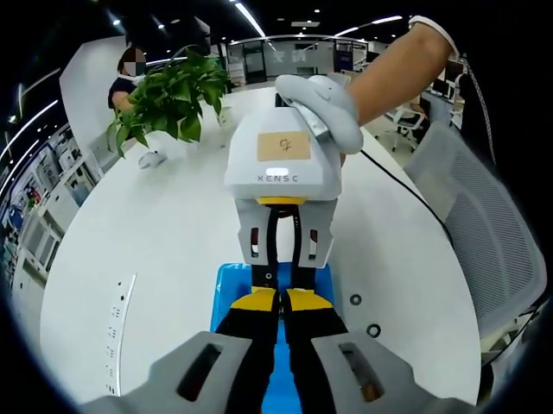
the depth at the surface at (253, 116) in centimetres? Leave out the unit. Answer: 9.2
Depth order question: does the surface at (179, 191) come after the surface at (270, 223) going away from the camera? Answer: yes
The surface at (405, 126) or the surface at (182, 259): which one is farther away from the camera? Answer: surface at (405, 126)
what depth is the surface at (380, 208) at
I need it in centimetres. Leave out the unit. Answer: 30.0
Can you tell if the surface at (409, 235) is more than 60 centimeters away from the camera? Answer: no
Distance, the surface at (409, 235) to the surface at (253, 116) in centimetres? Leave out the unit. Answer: 29.8
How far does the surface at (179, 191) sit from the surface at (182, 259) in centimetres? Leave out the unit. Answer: 19.6
